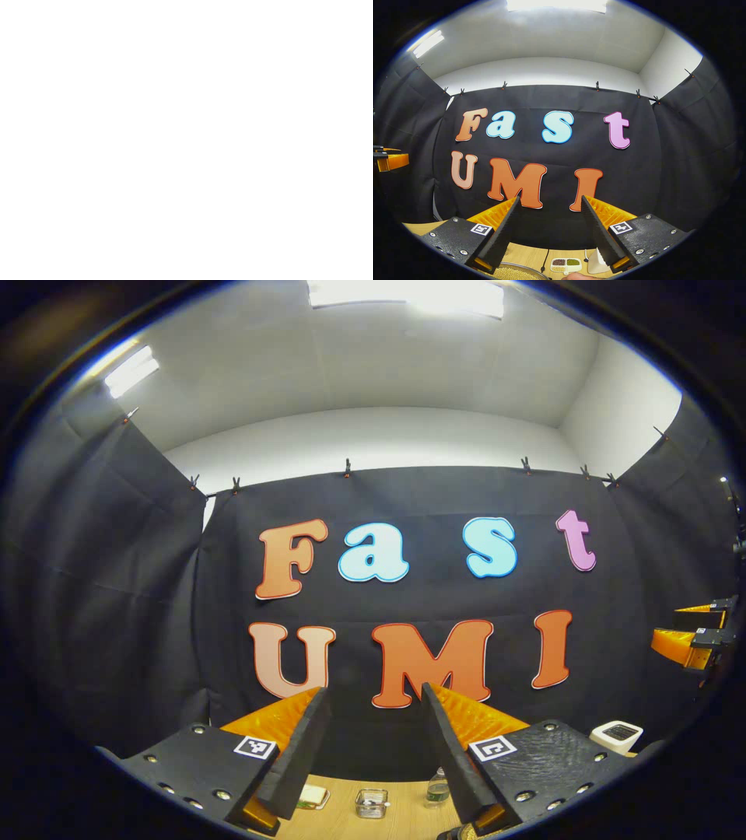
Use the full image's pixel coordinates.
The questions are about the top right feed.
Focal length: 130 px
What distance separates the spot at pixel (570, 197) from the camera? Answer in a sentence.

The spot at pixel (570, 197) is at a depth of 57.0 centimeters.

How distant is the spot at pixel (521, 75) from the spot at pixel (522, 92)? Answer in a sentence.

From the spot at pixel (522, 92) to the spot at pixel (521, 75) it is 75.8 centimeters.

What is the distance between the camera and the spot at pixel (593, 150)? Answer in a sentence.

The camera sees the spot at pixel (593, 150) at a depth of 62.4 centimeters.

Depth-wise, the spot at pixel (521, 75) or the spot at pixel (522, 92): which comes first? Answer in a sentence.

In this photo, of the spot at pixel (521, 75) and the spot at pixel (522, 92), the one closer to the camera is the spot at pixel (522, 92).

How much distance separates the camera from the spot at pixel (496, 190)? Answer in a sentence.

From the lens, the spot at pixel (496, 190) is about 57.8 centimeters away.

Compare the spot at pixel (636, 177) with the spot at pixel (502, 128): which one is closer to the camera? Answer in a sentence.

Comparing the spot at pixel (636, 177) with the spot at pixel (502, 128), the nearer to the camera is the spot at pixel (636, 177).

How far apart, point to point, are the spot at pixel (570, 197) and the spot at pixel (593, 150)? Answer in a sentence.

The 3D distance between the spot at pixel (570, 197) and the spot at pixel (593, 150) comes to 30.0 centimeters.

